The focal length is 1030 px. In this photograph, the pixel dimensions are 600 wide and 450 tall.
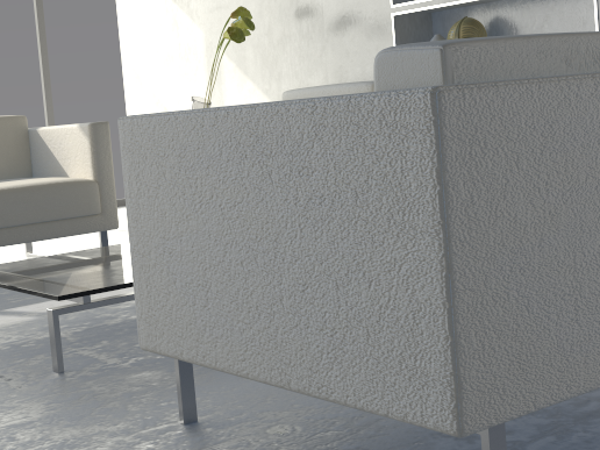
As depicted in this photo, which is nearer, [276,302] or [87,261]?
[276,302]

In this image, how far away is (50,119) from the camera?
6.65 meters

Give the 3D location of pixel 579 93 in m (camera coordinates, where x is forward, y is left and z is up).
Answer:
(1.43, -0.38, 0.18)

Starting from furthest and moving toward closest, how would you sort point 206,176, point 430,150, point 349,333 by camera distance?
point 206,176 > point 349,333 > point 430,150

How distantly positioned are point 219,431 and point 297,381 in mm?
413

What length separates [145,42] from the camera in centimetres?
559

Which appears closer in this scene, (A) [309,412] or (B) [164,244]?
(B) [164,244]

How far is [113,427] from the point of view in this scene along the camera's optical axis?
198 centimetres

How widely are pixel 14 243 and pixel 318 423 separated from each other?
89.3 inches

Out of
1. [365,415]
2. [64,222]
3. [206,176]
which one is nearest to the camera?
[206,176]

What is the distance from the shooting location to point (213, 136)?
1.64 m

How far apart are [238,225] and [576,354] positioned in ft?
1.74

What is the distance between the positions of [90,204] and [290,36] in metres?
1.24

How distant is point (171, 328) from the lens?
182cm

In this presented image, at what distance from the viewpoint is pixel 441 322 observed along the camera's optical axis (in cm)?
130

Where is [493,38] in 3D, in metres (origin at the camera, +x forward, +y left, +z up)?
(1.42, -0.26, 0.25)

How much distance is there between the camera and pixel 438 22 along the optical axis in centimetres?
422

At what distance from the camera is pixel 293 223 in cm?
151

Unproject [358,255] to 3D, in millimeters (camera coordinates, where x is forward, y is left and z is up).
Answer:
(1406, -78, -40)

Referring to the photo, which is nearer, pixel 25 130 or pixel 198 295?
pixel 198 295

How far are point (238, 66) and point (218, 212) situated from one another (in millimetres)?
3391

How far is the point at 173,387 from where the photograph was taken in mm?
2239

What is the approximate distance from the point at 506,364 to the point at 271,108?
1.60 ft
